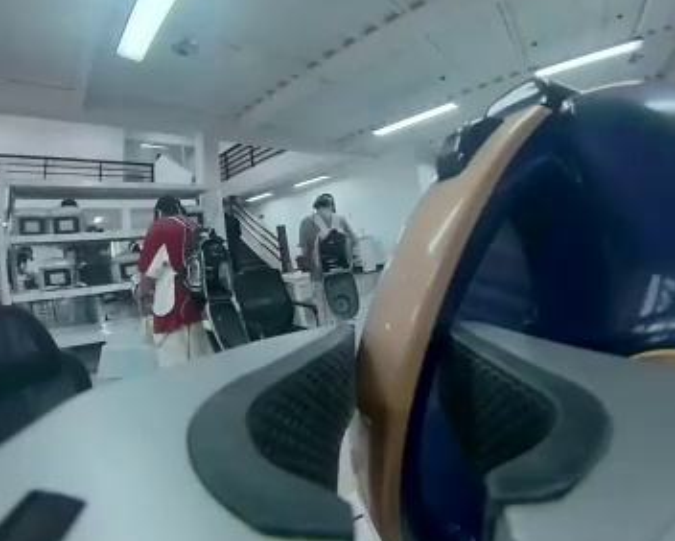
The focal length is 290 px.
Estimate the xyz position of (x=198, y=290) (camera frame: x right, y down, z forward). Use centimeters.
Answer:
(-77.2, 13.5, 162.8)

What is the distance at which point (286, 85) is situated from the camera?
8.946 feet

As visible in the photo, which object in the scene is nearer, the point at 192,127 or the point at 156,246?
the point at 156,246

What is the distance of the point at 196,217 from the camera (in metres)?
2.968

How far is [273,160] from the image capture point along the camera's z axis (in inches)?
222.16

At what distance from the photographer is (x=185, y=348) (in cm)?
161.4

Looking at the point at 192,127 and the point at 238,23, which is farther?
the point at 192,127

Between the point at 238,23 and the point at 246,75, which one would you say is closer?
the point at 238,23

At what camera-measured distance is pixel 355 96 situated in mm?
3148

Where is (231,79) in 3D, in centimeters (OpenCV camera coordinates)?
(-116.3, -183.1, 247.6)

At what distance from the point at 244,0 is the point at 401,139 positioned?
390.7 cm

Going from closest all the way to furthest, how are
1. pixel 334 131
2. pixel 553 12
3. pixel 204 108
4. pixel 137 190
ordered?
pixel 553 12 → pixel 137 190 → pixel 204 108 → pixel 334 131

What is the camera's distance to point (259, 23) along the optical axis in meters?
1.707

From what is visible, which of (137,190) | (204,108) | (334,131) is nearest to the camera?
(137,190)

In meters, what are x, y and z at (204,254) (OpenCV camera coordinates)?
(-0.771, -0.068, 1.674)

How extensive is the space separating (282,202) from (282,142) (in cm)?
242.2

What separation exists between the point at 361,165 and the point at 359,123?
51.44 inches

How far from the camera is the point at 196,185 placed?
3.023m

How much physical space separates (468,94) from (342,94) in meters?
1.866

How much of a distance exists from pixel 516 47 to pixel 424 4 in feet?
4.560

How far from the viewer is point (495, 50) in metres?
2.160

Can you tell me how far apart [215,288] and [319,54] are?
2195 millimetres

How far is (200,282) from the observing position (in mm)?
1629
